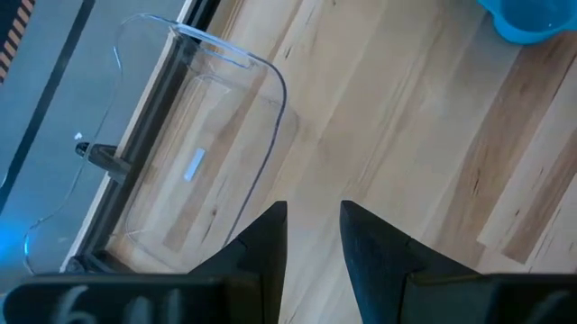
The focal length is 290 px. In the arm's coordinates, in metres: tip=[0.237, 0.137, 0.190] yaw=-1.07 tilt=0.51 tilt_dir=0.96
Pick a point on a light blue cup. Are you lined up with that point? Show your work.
Light blue cup: pixel (529, 19)
Where the gripper would land: (348, 202)
Gap right in the image ≈ 0.173 m
Gap up in the image ≈ 0.171 m
Image right, in the arm's axes = (cos(yaw), sin(yaw)) = (cos(-1.07), sin(-1.07)) = (0.480, -0.877)
Image up, in the arm's axes = (-sin(yaw), cos(yaw)) = (0.877, 0.480)
Move = gap right × image right + gap up × image up = 0.173 × (0.480, -0.877) + 0.171 × (0.877, 0.480) = (0.233, -0.070) m
Target = tip + move = (0.237, 0.137) + (0.233, -0.070) = (0.470, 0.067) m
Distance to move = √(0.233² + (-0.070)²) = 0.243 m
Lined up (within 0.02 m)? 0.243 ≥ 0.02, so no
